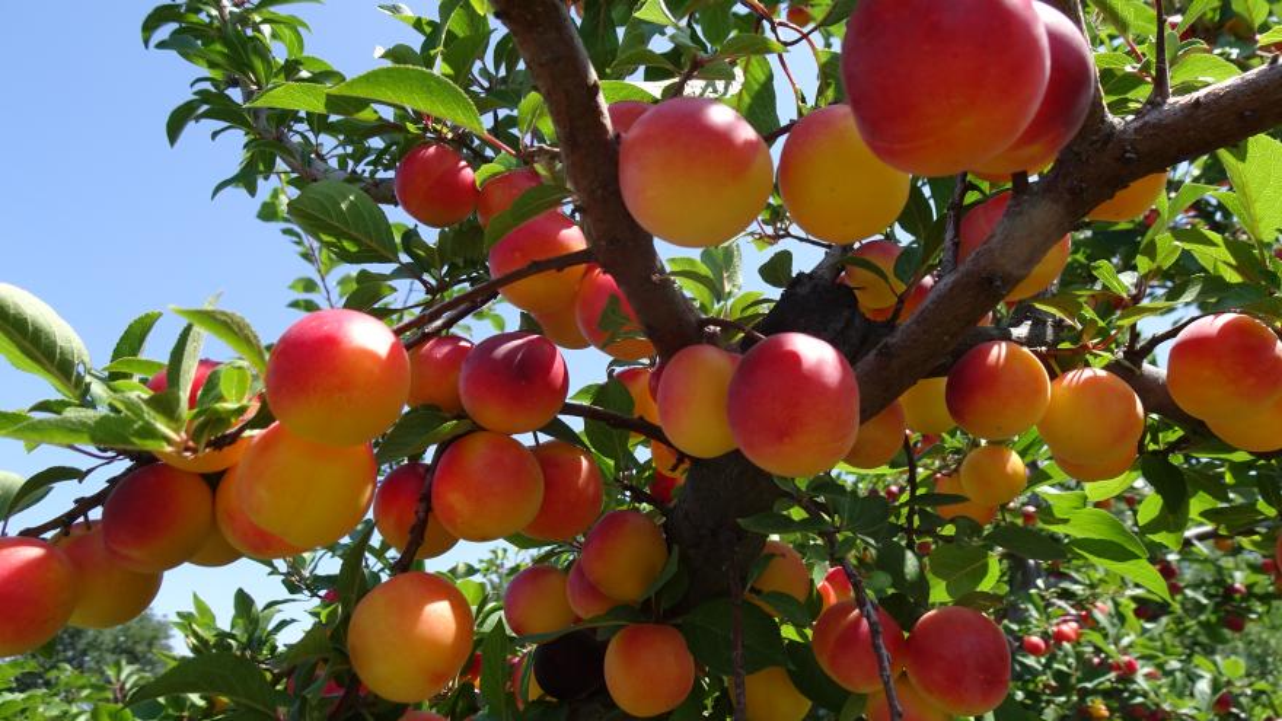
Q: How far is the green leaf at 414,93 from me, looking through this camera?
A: 33.3 cm or so.
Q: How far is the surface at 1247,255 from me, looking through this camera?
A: 42.4 cm or so.
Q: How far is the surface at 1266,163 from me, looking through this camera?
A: 39.7 cm or so.
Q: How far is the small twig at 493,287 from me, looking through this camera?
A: 33.0 cm or so.
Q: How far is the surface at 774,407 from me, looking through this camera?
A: 31.8 cm or so.
